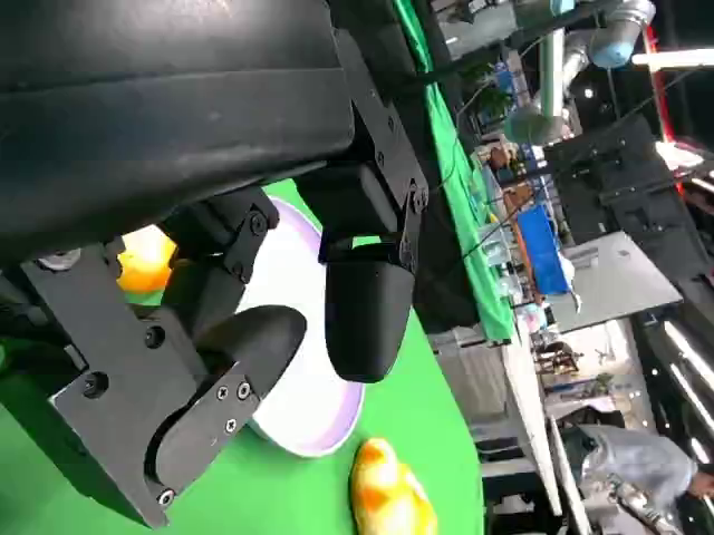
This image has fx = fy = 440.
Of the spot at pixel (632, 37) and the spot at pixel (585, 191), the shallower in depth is the spot at pixel (632, 37).
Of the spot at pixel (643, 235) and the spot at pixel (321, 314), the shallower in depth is the spot at pixel (321, 314).
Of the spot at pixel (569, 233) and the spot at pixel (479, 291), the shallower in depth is the spot at pixel (479, 291).
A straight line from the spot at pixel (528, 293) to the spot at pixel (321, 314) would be 1.02 m long.
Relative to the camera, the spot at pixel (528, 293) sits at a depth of 1.28 m.
